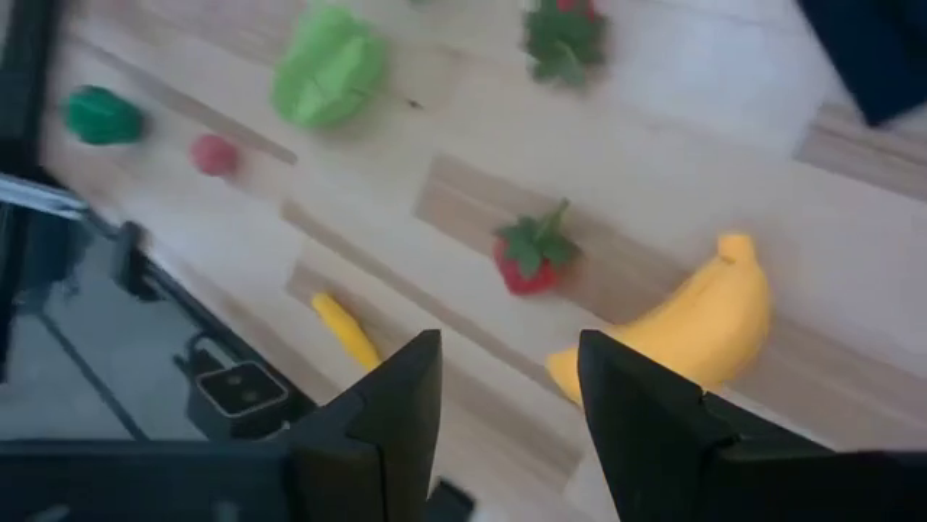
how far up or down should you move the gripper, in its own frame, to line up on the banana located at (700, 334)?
Move 2.7 cm down.
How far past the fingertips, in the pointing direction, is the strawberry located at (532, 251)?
9.1 cm in the pointing direction.
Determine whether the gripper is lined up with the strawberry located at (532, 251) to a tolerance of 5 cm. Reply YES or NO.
YES.
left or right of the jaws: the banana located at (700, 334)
Confirmed: right.
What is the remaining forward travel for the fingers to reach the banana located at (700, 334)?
Roughly 5.3 cm.
